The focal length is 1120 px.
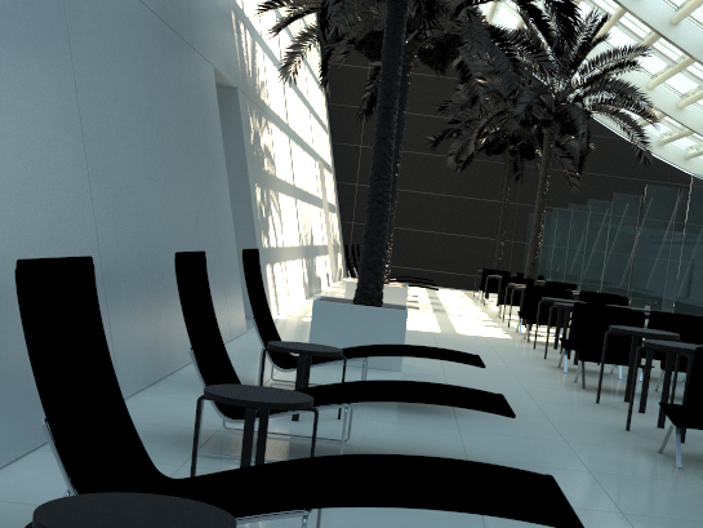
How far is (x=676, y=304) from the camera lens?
14.4 metres

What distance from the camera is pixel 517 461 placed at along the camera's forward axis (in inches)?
289

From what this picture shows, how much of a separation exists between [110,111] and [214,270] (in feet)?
12.7

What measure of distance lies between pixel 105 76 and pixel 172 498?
6.02 m

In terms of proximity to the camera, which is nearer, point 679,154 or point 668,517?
point 668,517

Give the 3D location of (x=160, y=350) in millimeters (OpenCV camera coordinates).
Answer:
(-1585, 731, 9505)

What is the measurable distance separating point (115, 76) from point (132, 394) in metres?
2.56

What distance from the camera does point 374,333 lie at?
11795 mm

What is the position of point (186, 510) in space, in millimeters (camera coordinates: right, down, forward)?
(-483, 722, 3280)

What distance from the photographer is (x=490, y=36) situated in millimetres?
17598

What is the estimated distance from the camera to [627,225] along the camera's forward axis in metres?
20.0

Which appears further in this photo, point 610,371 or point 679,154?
point 679,154

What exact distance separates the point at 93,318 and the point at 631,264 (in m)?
16.5

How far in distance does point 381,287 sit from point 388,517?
6.92 metres

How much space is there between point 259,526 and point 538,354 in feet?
36.3

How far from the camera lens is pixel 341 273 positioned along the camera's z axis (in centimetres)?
3440

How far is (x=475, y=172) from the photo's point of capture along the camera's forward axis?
36788 millimetres

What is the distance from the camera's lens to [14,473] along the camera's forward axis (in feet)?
18.6

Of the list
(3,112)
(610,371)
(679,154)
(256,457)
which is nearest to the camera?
(256,457)

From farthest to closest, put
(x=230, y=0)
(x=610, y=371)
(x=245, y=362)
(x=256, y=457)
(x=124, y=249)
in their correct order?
(x=230, y=0) → (x=610, y=371) → (x=245, y=362) → (x=124, y=249) → (x=256, y=457)

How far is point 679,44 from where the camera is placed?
23.9 metres

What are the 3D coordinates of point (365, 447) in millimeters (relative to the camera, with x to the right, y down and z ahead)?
(92, 1201, 7307)

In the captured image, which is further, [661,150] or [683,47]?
[661,150]
